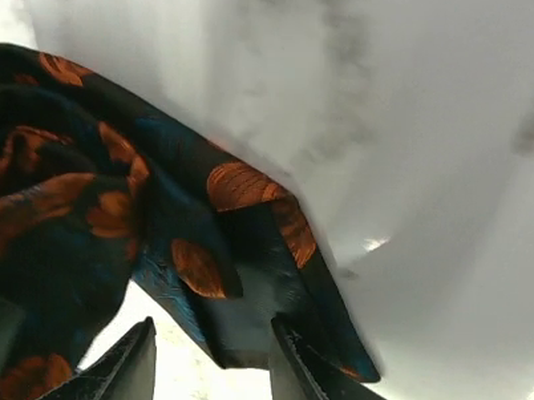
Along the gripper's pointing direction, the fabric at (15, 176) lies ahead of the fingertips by 28 millimetres.
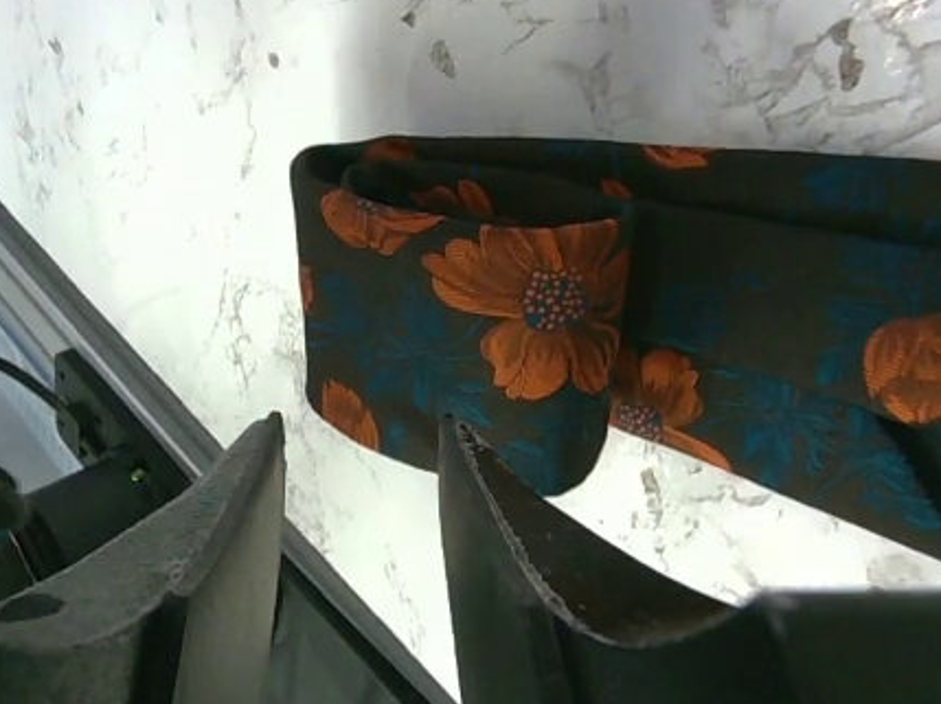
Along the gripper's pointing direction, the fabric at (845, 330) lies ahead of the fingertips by 23 millimetres.
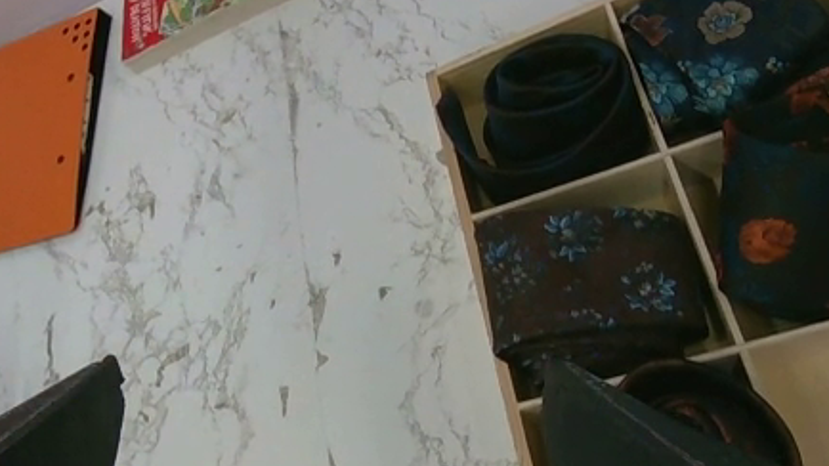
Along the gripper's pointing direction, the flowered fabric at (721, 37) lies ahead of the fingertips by 253 millimetres.
